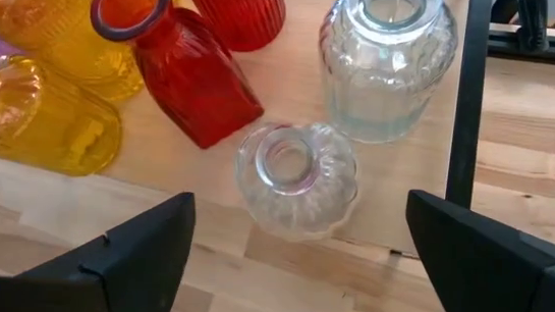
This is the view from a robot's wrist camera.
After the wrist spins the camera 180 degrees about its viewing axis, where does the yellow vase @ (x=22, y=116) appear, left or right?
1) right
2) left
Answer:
1) right
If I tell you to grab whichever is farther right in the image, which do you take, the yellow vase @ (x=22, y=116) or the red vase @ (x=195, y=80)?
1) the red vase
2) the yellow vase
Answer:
1) the red vase
